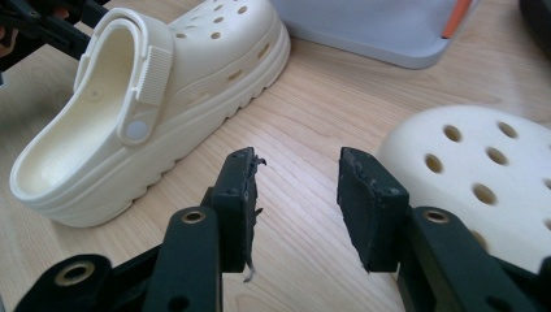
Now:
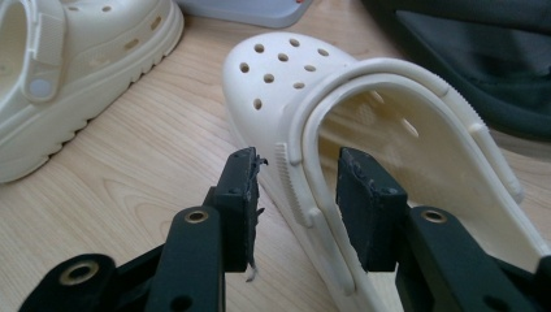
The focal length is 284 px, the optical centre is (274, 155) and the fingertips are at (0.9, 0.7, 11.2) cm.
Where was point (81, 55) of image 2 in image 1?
[182, 90]
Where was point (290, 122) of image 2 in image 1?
out of view
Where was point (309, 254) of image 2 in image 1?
out of view
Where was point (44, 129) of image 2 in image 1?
[133, 172]
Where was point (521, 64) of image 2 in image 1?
out of view
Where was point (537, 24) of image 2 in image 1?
out of view
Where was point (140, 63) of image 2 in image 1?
[240, 96]
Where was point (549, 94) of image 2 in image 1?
out of view
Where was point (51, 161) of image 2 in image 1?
[133, 207]
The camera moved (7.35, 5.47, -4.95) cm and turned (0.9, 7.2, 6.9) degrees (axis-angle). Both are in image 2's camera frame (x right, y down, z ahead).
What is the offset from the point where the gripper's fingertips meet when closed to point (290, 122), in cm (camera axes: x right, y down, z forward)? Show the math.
Same point in image 1: out of view, so can't triangulate
Depth by eye ≈ 10.1 cm
Right of the camera = (x − centre x) × depth ÷ focal length = (290 − 274) × 10.1 ÷ 284 = 0.6 cm
Down from the camera = (y − centre y) × depth ÷ focal length = (122 − 155) × 10.1 ÷ 284 = -1.2 cm
From the fingertips = (right, down, depth) − fingertips = (0.6, -1.2, 10.1) − (0.9, 0.7, 11.2) = (-0.3, -1.9, -1.1) cm
Would closing now pinch that exact spot? no
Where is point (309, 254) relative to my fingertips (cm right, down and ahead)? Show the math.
Same point in image 1: out of view, so can't triangulate
Depth by eye ≈ 17.4 cm
Right of the camera = (x − centre x) × depth ÷ focal length = (309 − 274) × 17.4 ÷ 284 = 2.1 cm
Down from the camera = (y − centre y) × depth ÷ focal length = (254 − 155) × 17.4 ÷ 284 = 6.1 cm
From the fingertips = (right, down, depth) − fingertips = (2.1, 6.1, 17.4) − (0.9, 0.7, 11.2) = (1.2, 5.4, 6.2) cm
Would closing now pinch that exact spot? no
